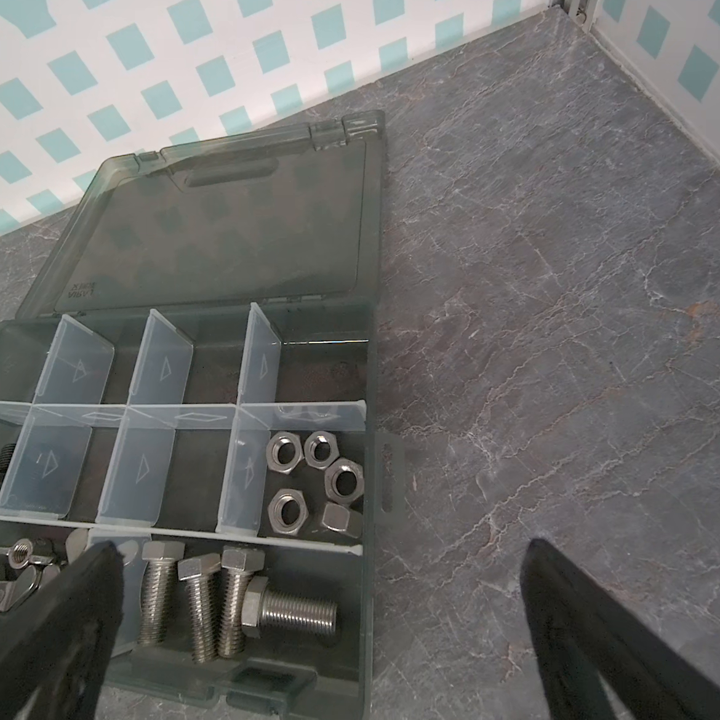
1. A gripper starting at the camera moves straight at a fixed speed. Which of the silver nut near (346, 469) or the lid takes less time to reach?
the silver nut
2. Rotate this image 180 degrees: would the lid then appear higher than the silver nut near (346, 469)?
no
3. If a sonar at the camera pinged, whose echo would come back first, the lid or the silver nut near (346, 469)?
the silver nut
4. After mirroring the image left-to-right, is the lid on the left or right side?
right
